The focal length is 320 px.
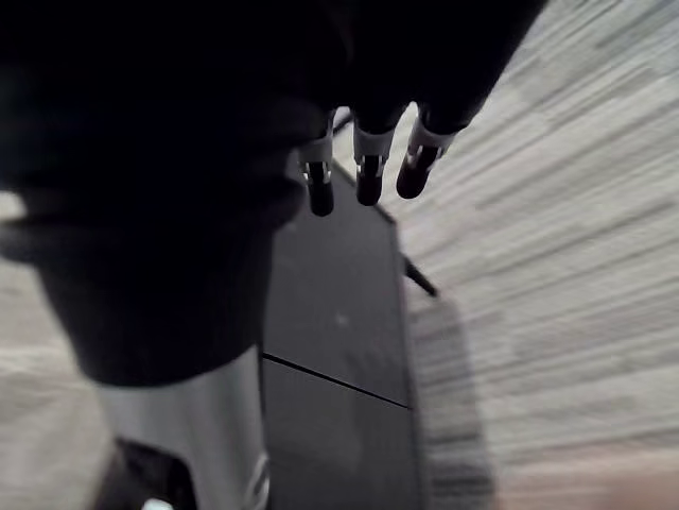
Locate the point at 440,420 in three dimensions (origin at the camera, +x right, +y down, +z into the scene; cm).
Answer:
(23.3, 32.5, 67.7)

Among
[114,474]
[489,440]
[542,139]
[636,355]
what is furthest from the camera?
[542,139]

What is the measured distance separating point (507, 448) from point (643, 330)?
306mm

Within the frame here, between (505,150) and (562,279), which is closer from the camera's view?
(562,279)

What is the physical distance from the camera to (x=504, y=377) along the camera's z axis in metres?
0.640

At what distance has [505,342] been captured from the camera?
0.666 meters

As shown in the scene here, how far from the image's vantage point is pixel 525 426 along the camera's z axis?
22.94 inches

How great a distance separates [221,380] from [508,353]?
2.348 ft

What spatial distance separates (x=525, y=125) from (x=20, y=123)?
103.9 centimetres

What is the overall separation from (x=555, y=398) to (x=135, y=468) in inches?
27.44

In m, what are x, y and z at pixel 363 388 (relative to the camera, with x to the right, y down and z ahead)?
(0.047, 0.173, 0.456)

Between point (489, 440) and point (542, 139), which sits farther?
point (542, 139)

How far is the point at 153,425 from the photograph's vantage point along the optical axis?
73 millimetres

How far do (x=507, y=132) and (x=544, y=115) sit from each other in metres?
0.089

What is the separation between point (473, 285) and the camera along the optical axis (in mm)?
761

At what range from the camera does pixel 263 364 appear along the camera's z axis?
1.088 ft

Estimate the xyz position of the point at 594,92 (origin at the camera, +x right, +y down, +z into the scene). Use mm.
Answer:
(627, -411, 752)

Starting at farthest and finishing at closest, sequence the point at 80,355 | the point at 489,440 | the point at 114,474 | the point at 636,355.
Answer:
the point at 489,440 → the point at 636,355 → the point at 114,474 → the point at 80,355

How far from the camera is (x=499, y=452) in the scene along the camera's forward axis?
590 millimetres

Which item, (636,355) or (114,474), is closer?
(114,474)

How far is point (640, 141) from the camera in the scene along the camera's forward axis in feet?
2.101

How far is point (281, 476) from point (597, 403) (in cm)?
54.5

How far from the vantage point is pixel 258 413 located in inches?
3.40
